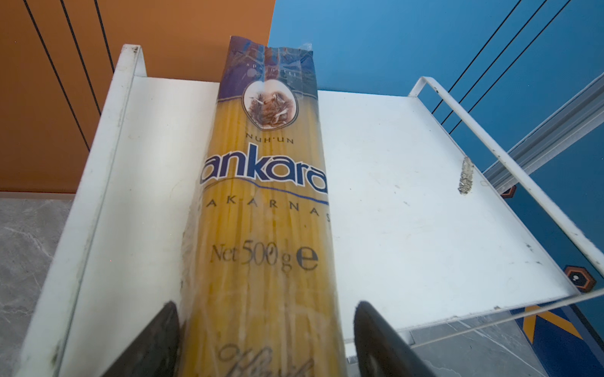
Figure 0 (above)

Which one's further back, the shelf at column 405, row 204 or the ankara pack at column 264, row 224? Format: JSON {"value": "shelf"}
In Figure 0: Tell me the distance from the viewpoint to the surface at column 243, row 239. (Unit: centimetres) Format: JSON {"value_cm": 10.7}
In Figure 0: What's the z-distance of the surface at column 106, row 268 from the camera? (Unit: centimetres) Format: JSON {"value_cm": 11.2}
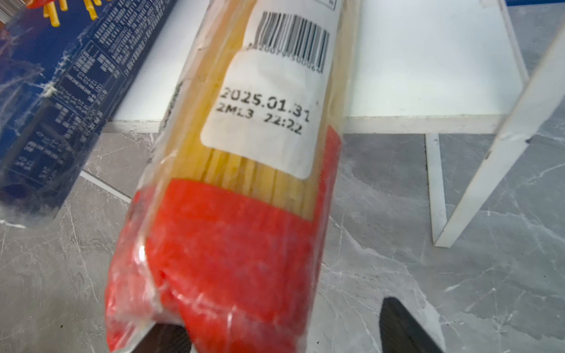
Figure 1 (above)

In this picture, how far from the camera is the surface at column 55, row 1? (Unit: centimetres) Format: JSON {"value_cm": 14.7}
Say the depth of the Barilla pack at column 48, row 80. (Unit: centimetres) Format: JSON {"value_cm": 12.8}
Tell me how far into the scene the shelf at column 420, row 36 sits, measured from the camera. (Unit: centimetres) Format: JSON {"value_cm": 12.5}
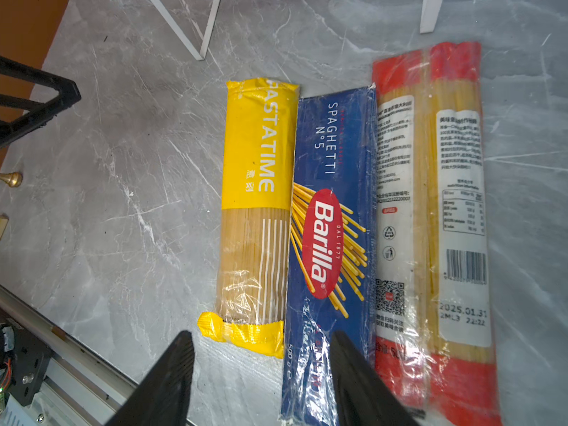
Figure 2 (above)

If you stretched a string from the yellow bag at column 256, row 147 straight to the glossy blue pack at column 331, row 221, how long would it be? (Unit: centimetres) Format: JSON {"value_cm": 10.8}
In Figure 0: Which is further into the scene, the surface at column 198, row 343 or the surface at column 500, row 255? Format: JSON {"value": "surface at column 500, row 255"}
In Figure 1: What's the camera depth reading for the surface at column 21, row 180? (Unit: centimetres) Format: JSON {"value_cm": 12.1}
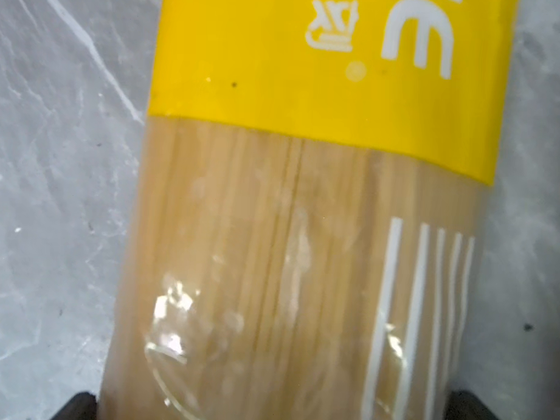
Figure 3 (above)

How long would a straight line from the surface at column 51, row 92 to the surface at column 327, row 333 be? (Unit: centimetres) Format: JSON {"value_cm": 10.0}
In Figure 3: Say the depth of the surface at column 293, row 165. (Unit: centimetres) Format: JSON {"value_cm": 7.5}
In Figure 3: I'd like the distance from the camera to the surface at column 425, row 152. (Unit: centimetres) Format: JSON {"value_cm": 7.5}
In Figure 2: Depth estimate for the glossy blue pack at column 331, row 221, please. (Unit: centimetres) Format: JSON {"value_cm": 20.0}
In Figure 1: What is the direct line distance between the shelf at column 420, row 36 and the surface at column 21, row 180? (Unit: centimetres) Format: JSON {"value_cm": 18.3}
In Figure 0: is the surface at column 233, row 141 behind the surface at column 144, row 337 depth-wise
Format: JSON {"value": true}
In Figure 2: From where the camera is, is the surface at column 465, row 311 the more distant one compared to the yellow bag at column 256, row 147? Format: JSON {"value": false}
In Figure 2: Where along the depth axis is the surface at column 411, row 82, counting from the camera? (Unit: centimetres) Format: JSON {"value_cm": 21.9}
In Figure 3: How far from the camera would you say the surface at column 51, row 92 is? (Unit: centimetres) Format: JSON {"value_cm": 11.6}
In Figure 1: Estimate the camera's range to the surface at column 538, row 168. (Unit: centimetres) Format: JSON {"value_cm": 23.8}
